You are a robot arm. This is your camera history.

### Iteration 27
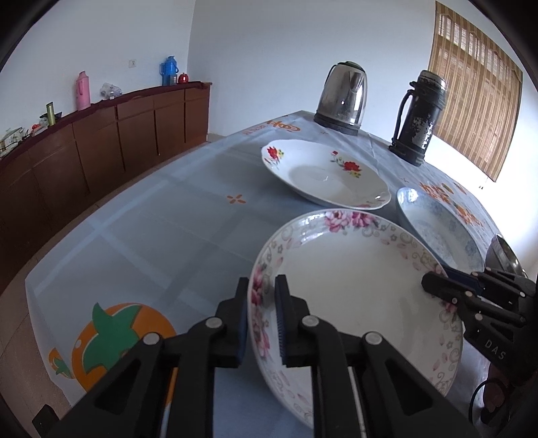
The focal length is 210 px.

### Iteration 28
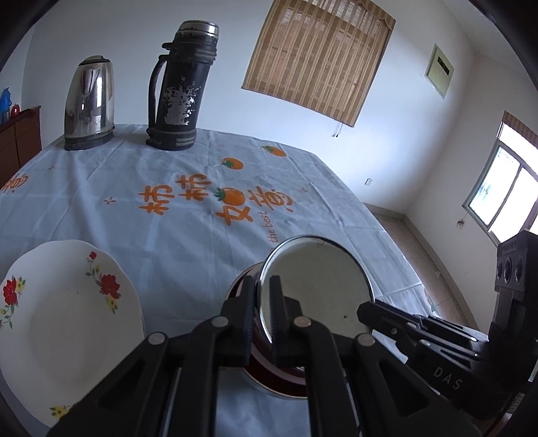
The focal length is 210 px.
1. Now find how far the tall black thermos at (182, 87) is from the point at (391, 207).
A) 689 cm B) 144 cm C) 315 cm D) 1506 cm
C
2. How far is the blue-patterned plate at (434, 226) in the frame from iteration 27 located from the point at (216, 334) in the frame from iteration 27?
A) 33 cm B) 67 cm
A
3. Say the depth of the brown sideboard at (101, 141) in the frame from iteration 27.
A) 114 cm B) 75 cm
A
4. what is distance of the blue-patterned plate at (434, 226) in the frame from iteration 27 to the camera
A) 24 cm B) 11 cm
A
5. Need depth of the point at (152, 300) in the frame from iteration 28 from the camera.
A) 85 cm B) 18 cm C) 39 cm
B
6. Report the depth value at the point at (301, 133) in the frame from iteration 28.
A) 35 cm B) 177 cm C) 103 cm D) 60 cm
B
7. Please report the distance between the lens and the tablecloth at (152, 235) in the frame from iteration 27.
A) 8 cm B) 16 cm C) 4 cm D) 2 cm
B
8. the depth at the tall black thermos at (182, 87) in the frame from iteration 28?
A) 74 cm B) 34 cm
B
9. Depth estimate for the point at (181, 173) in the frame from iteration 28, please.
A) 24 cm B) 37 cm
B
